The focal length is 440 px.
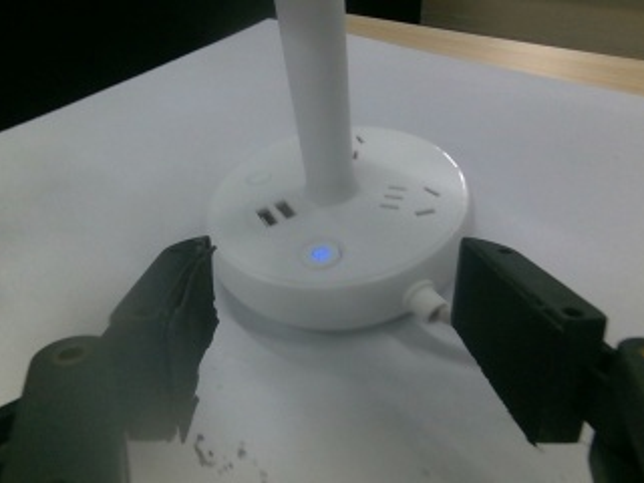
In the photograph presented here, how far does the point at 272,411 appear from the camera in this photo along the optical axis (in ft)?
0.49

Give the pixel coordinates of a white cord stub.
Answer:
(425, 298)

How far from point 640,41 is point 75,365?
1.46 meters

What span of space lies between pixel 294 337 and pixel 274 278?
30mm

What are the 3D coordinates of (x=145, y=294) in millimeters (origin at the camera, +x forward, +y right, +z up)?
(76, -31, -10)

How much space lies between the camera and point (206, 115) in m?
0.33

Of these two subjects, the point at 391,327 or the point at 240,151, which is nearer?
the point at 391,327

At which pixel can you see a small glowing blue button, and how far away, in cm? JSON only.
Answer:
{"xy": [323, 252], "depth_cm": 16.3}

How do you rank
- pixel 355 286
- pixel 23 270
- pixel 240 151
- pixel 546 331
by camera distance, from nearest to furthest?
pixel 546 331 → pixel 355 286 → pixel 23 270 → pixel 240 151

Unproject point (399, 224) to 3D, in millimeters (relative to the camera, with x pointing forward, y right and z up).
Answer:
(169, 29, 6)

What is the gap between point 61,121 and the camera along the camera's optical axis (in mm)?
363

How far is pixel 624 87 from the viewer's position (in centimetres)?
31.5

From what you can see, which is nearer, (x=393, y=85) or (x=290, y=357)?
(x=290, y=357)

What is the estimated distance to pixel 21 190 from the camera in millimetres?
285

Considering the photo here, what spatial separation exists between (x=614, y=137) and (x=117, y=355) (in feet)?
0.88

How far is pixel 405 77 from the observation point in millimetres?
335

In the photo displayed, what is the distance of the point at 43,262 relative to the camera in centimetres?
22.5

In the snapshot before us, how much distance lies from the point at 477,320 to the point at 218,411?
0.10 metres

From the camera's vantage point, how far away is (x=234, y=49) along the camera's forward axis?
441 millimetres
